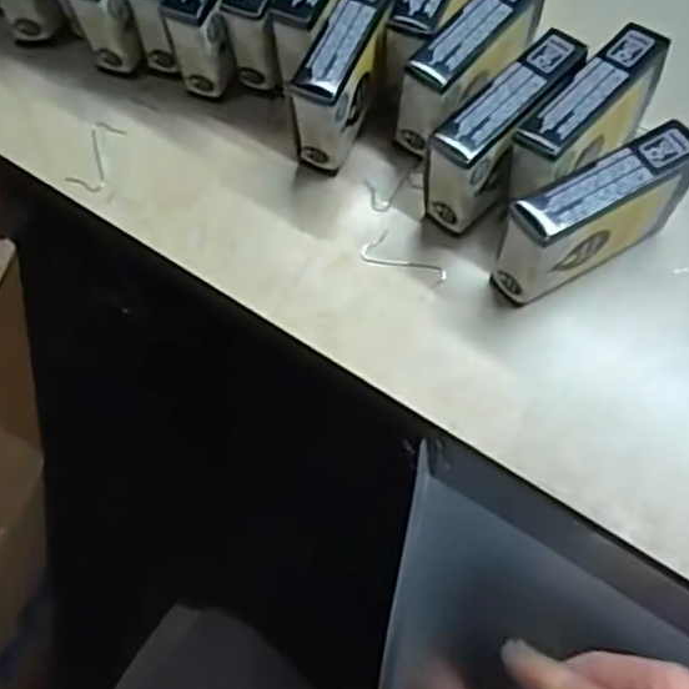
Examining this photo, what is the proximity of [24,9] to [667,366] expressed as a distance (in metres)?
0.322

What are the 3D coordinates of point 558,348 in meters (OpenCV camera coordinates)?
(0.085, 0.001, 0.327)

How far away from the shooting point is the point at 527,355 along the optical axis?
0.326 meters

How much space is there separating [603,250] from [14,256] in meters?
0.278

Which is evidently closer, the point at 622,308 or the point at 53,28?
the point at 622,308

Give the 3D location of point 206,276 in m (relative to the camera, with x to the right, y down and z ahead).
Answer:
(-0.058, -0.029, 0.338)

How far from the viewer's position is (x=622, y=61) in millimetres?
307

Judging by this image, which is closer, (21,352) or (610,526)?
(610,526)

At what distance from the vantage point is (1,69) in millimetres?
377

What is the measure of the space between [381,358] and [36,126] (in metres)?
0.195

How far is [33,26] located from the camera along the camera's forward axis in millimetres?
367

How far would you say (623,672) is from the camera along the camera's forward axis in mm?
281

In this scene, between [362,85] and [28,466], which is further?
[28,466]

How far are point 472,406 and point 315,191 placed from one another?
0.115m

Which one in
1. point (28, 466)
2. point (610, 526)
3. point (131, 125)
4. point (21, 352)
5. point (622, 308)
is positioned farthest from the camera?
point (28, 466)

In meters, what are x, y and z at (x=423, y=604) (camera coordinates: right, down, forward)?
(0.033, 0.110, 0.353)

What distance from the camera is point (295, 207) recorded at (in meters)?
0.349

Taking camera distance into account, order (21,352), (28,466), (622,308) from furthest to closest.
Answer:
(28,466) > (21,352) > (622,308)

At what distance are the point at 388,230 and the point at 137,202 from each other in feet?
0.368

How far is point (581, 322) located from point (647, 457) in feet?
0.188

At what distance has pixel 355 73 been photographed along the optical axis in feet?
1.047

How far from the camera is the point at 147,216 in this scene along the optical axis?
349mm

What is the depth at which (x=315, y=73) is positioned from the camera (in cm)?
30.5
